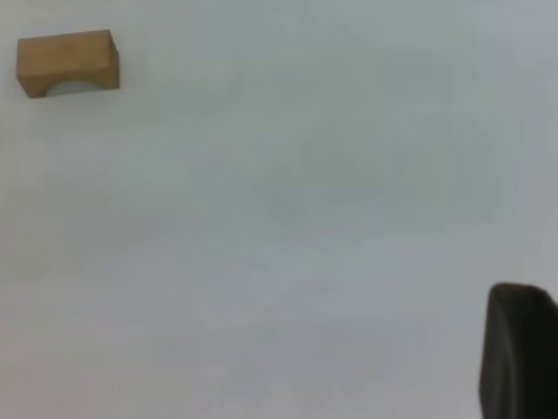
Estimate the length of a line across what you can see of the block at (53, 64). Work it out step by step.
True size ≈ 6.4 cm
Edge pixels: (16, 69), (117, 58)
Size in the image = sqrt((117 - 16)^2 + (69 - 58)^2) = 102 px
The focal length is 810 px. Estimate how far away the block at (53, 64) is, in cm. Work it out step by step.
Depth = focal length * true size / size in the image = 810 * 6.4 / 102 = 50.8 cm
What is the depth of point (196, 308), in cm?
47.7
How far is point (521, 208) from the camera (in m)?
0.501
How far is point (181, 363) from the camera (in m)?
0.462
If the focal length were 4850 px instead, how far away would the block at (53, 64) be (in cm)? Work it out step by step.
Depth = focal length * true size / size in the image = 4850 * 6.4 / 102 = 304.3 cm
